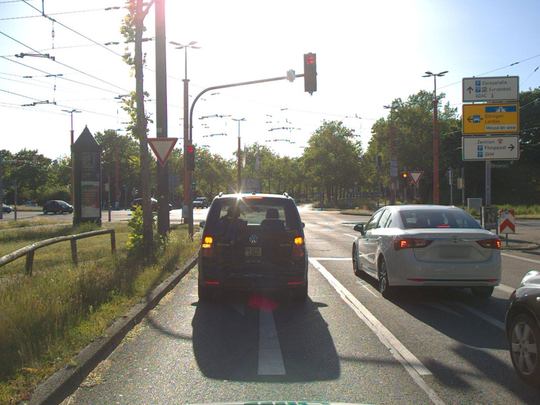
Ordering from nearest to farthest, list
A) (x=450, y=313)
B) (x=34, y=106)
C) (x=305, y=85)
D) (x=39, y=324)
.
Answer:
(x=39, y=324), (x=450, y=313), (x=305, y=85), (x=34, y=106)

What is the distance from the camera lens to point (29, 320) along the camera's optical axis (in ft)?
18.5

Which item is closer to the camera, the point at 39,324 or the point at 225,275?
the point at 39,324

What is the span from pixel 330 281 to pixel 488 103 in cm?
1530

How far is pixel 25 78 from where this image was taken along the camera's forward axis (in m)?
21.9

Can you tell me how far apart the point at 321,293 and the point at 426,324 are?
246 centimetres

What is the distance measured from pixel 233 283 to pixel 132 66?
6.43 metres

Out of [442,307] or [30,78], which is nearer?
[442,307]

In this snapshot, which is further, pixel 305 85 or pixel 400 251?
pixel 305 85

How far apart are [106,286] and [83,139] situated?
23274 mm

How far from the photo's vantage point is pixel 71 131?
71.2 metres

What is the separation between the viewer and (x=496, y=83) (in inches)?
883

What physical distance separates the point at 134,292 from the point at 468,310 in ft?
16.0

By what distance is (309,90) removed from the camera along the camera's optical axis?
16.9 metres

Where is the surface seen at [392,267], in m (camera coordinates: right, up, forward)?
(1.93, -0.98, 8.68)

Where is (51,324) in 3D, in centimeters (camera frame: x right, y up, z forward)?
(-223, -118, 552)

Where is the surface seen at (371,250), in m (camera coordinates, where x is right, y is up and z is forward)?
(1.90, -0.85, 10.23)

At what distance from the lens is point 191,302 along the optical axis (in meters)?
8.34

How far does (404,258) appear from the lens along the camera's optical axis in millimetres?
8378

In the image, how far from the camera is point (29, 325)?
553 centimetres

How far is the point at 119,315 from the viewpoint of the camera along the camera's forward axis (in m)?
6.43

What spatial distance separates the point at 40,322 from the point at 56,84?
17.8 metres

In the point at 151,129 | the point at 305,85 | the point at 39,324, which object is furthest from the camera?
the point at 305,85
